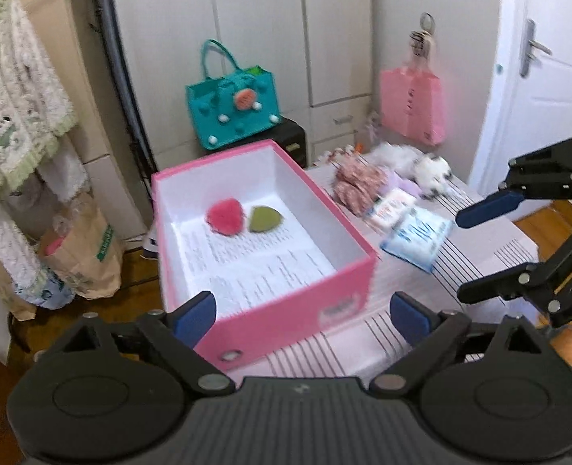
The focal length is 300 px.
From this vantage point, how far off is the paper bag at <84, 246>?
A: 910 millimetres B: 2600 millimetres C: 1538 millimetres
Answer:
A
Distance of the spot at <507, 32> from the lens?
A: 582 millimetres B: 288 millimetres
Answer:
A
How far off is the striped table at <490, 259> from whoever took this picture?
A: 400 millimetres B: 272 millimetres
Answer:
A
